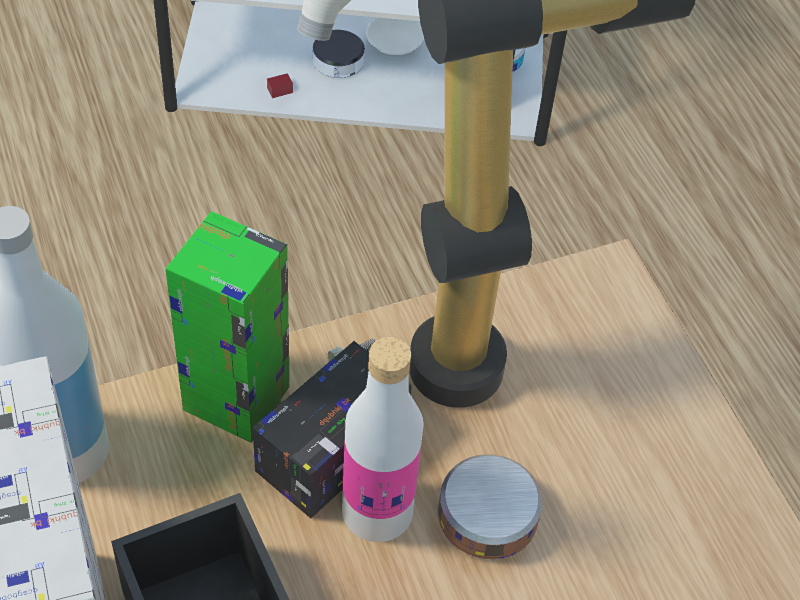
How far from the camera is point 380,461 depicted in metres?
1.11

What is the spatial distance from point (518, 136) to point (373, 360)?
4.397 ft

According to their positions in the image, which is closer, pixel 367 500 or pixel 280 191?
pixel 367 500

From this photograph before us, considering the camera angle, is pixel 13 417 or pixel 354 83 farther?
pixel 354 83

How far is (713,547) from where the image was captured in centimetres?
123.1

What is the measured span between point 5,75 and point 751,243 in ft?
3.99

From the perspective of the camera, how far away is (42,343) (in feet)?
3.55

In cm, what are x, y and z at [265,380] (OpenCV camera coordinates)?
(-11.3, 6.8, 123.4)

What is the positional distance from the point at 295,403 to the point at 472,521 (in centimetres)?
17.5

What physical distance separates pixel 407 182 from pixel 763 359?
23.68 inches

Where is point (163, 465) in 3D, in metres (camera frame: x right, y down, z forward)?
(-0.202, 0.141, 1.251)

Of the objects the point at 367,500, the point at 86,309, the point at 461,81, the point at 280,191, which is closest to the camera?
the point at 461,81

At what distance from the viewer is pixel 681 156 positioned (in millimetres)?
2339

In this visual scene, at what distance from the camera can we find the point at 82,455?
3.969 ft

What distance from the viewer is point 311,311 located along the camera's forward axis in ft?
6.94

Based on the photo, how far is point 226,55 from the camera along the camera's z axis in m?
2.41

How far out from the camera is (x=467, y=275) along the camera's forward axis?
1159mm

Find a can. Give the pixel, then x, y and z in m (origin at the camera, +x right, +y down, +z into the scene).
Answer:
(489,506), at (0.074, 0.170, 1.204)
